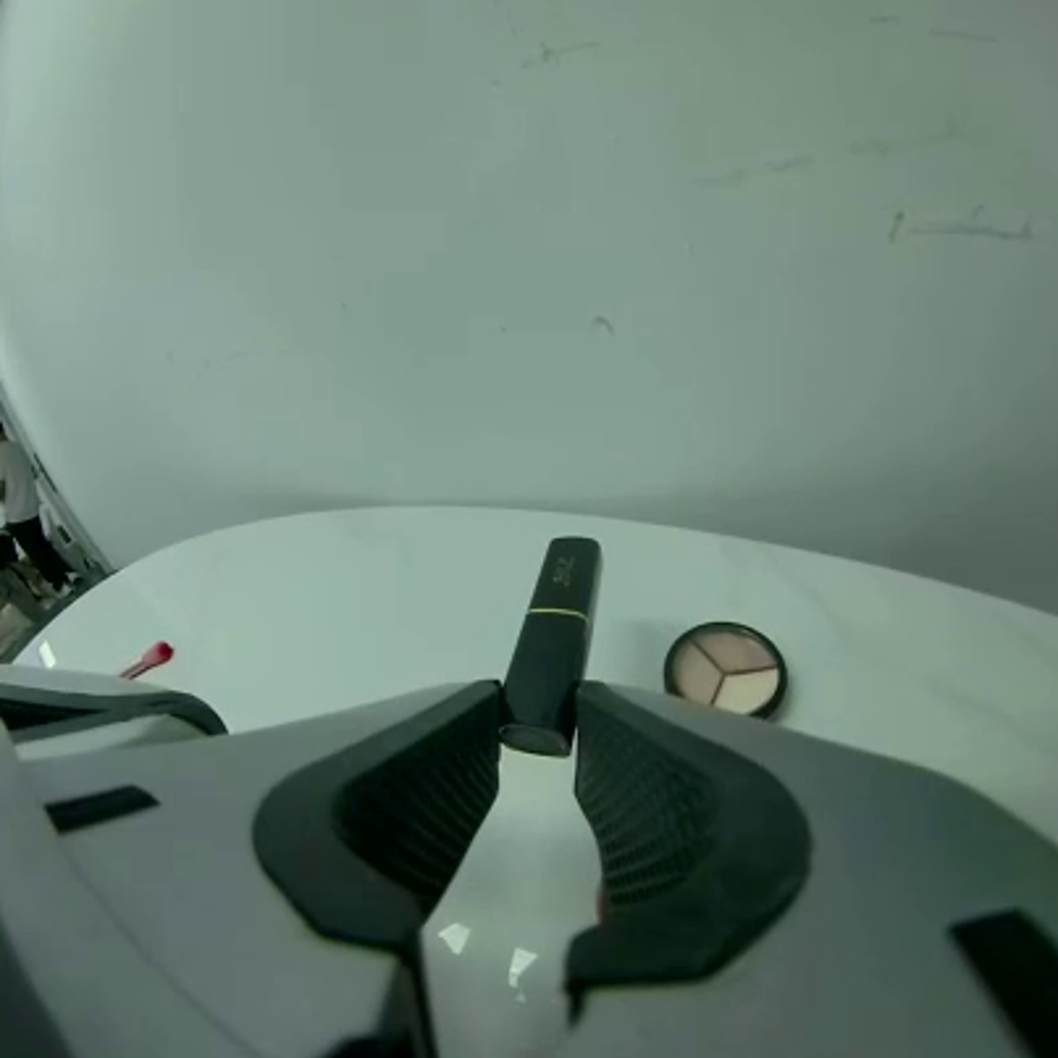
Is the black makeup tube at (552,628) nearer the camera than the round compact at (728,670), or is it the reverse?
The black makeup tube, it seems.
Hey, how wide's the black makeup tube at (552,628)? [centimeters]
roughly 2.1 centimeters
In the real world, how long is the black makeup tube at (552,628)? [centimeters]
Around 6.9 centimeters, longest side.
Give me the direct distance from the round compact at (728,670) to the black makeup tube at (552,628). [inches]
I'd say 3.3 inches.
